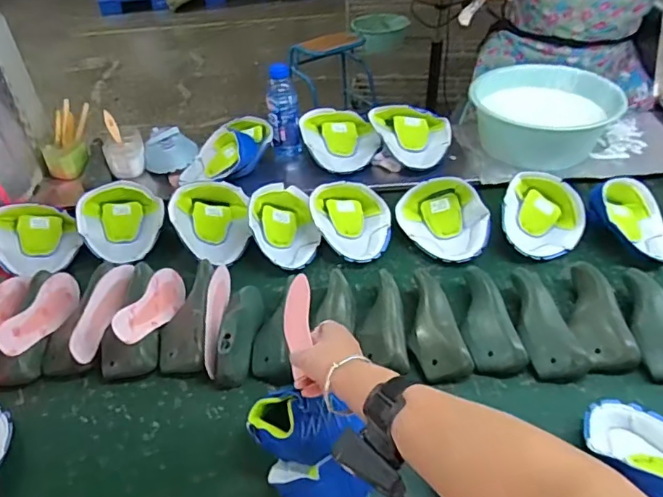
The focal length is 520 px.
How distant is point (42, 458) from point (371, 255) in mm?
614

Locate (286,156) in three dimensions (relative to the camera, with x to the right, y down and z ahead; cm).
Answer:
(-11.0, -22.6, 126.3)

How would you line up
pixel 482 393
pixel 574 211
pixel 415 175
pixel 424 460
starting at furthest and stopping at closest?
pixel 415 175 > pixel 574 211 > pixel 482 393 > pixel 424 460

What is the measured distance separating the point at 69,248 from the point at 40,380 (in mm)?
315

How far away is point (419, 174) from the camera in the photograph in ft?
3.91

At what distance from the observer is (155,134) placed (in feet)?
4.06

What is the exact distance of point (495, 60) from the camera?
1403 millimetres

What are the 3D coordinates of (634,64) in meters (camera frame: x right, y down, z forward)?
(0.780, -0.476, 1.383)

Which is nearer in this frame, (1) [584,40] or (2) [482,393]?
(2) [482,393]

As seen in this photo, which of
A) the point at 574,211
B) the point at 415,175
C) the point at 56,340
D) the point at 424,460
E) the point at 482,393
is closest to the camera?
the point at 424,460

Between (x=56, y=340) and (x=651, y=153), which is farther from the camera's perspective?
(x=651, y=153)

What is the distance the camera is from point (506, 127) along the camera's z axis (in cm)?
116.3

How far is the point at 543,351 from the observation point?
2.552 ft

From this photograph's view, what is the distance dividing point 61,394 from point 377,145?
0.81 m

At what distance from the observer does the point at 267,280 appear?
0.96 meters

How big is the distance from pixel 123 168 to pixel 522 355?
0.93 m

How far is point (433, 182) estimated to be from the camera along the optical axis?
101.8 centimetres

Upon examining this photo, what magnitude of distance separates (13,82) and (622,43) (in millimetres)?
1454

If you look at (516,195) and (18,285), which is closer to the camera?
(18,285)

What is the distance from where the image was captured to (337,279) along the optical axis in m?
0.87

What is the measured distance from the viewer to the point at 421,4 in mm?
2272

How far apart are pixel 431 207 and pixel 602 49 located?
66.8cm

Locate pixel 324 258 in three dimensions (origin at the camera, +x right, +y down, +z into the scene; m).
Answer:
(-0.013, 0.019, 0.986)
